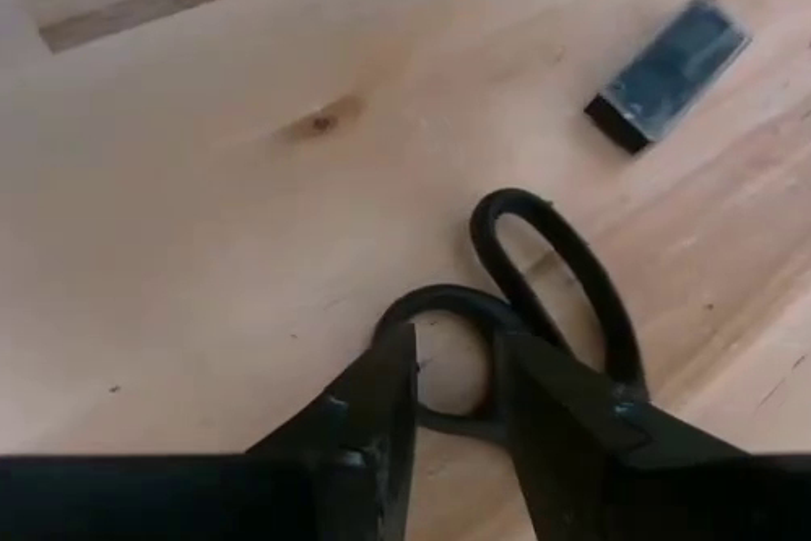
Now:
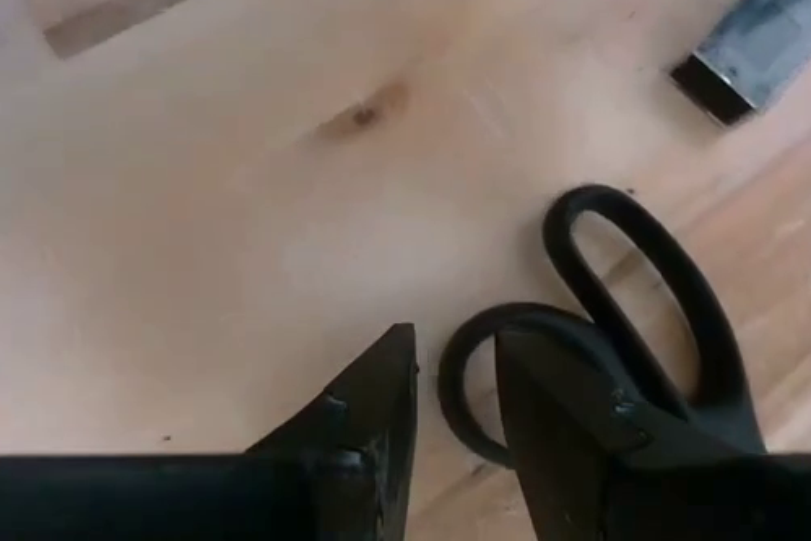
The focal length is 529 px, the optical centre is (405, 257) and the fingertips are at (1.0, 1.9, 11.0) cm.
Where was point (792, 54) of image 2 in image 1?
[682, 100]
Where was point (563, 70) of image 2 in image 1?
[495, 101]
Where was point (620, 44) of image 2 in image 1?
[544, 83]
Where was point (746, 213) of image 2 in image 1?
[649, 229]
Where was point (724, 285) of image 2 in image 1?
[628, 289]
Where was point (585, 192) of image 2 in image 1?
[508, 193]
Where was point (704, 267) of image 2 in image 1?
[612, 273]
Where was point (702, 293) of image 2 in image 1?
[609, 292]
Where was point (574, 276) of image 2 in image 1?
[495, 266]
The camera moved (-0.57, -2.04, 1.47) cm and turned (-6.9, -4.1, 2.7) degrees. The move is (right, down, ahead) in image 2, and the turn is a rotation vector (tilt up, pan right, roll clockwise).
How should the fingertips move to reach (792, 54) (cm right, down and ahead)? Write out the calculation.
In image 1: (682, 100)
Lens distortion: small
Corrected for the turn = (682, 100) rotated by (6.9, 4.1, -2.7) degrees = (737, 4)
Parallax in x = 737 - 792 = -55 px
Pixels from centre = 737 - 405 = 332 px
Depth = (focal length * move right - pixels from centre * move ahead) / parallax = (529 * (-0.57) - 332 * 1.47) / (-55) = (-301.53 - 488.04) / (-55) = -789.57 / (-55) = 14.4 cm
Right of the camera: about 10.7 cm
Down from the camera: about -5.6 cm
From the fingertips = (right, down, depth) - fingertips = (10.7, -5.6, 14.4) - (1.0, 1.9, 11.0) = (9.7, -7.5, 3.4) cm
Between the fingers? no
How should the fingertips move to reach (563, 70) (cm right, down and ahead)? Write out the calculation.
In image 1: (495, 101)
Lens distortion: small
Corrected for the turn = (495, 101) rotated by (6.9, 4.1, -2.7) degrees = (530, 21)
Parallax in y = 21 - 70 = -49 px
Pixels from centre = 21 - 257 = -236 px
Depth = (focal length * move down - pixels from centre * move ahead) / parallax = (529 * (-2.04) - (-236) * 1.47) / (-49) = (-1079.16 - (-346.92)) / (-49) = -732.24 / (-49) = 14.9 cm
Right of the camera = (x - centre x) * depth / focal length = (563 - 405) * 14.9 / 529 = 4.5 cm
Down from the camera = (y - centre y) * depth / focal length = (70 - 257) * 14.9 / 529 = -5.3 cm
From the fingertips = (right, down, depth) - fingertips = (4.5, -5.3, 14.9) - (1.0, 1.9, 11.0) = (3.5, -7.2, 3.9) cm
Between the fingers? no
